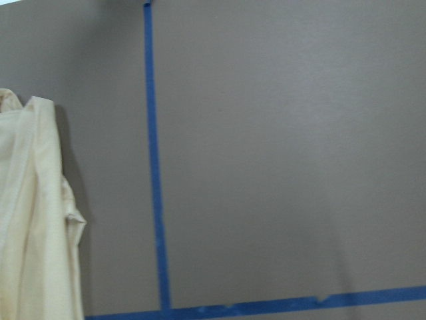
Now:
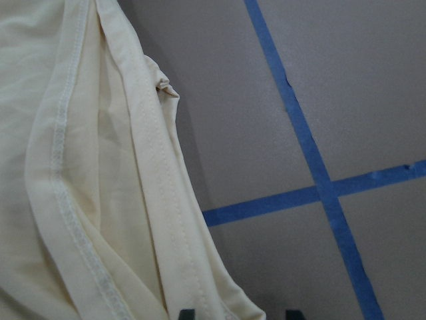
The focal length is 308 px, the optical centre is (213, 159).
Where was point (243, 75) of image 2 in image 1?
[133, 208]
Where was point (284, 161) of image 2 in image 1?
[144, 287]
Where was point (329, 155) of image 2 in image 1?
[175, 287]
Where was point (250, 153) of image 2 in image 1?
[123, 276]
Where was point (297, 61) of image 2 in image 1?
[173, 200]
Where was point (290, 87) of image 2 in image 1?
[163, 223]
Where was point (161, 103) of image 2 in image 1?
[72, 225]
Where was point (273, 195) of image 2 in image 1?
[131, 312]
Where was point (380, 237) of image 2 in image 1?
out of view
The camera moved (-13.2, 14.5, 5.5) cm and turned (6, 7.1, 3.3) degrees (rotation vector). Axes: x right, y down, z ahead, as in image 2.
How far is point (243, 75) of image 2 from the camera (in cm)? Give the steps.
Same point in image 1: (133, 208)
Lens distortion: small
Without the rotation = (133, 208) rotated by (-6, -7.1, -3.3) degrees = (92, 251)
Parallax in y = 251 - 75 = 176 px
Pixels from centre = 251 - 159 = 92 px
Depth = (focal length * move down - pixels from centre * move ahead) / parallax = (308 * 14.5 - 92 * 5.5) / 176 = (4466 - 506) / 176 = 3960 / 176 = 22.5 cm
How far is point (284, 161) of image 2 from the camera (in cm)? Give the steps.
Same point in image 1: (144, 287)
Lens distortion: small
Without the rotation = (144, 287) rotated by (-6, -7.1, -3.3) degrees = (107, 338)
Parallax in x = 107 - 284 = -177 px
Pixels from centre = 107 - 213 = -106 px
Depth = (focal length * move right - pixels from centre * move ahead) / parallax = (308 * (-13.2) - (-106) * 5.5) / (-177) = (-4065.6 - (-583)) / (-177) = -3482.6 / (-177) = 19.7 cm
